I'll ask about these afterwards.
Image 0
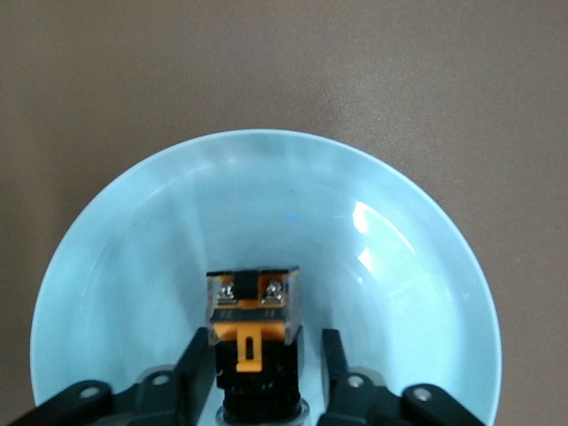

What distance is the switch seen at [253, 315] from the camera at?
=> 0.12 m
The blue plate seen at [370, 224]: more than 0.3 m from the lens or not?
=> no
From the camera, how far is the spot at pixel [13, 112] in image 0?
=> 0.16 m
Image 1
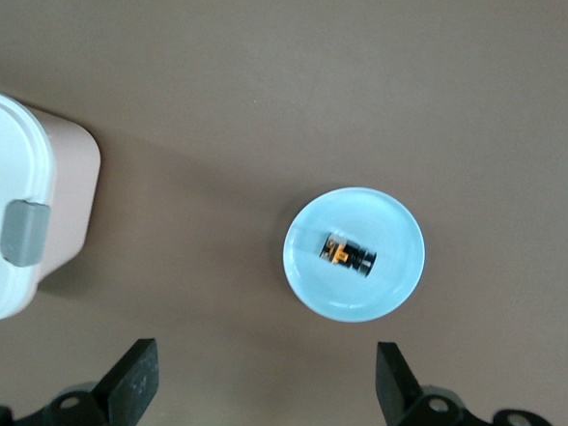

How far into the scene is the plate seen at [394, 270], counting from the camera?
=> 0.50 m
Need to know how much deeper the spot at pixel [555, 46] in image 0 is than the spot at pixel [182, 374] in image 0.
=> 0.02 m
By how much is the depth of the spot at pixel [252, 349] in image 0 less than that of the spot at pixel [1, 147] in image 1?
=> 0.22 m
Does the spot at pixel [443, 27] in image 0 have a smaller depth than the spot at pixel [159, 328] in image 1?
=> yes
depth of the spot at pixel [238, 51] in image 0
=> 0.15 m
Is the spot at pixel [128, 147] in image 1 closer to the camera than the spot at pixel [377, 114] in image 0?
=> no
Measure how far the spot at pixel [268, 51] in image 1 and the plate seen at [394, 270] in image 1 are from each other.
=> 0.32 m
